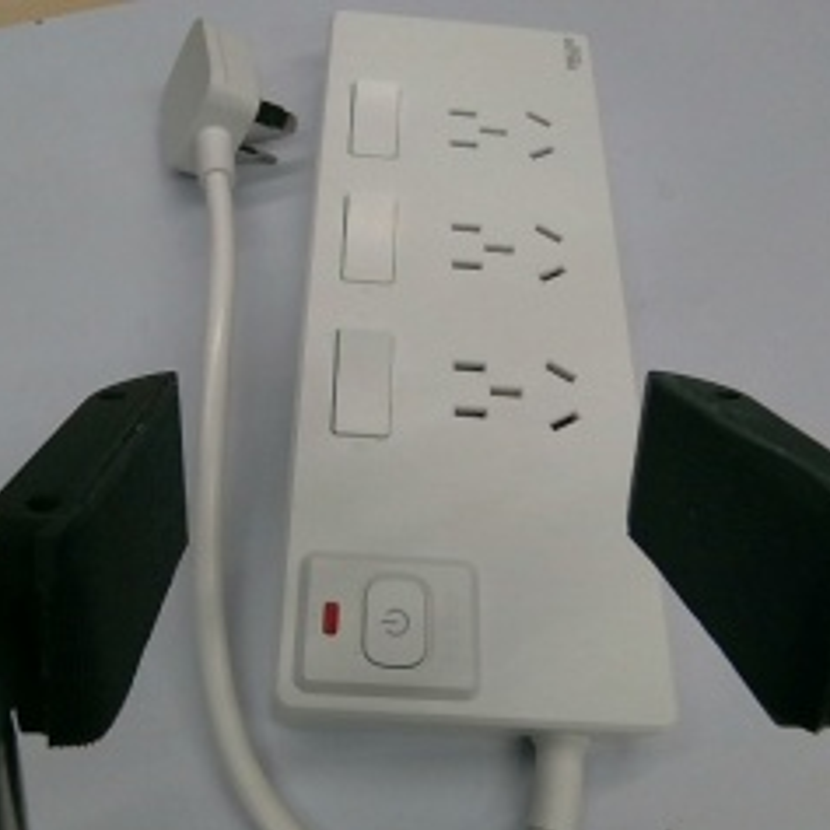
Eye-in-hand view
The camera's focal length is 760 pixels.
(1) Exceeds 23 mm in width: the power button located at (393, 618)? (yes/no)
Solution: no
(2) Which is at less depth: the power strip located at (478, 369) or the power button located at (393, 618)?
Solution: the power button
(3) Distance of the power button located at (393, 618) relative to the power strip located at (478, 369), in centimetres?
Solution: about 6.6 cm
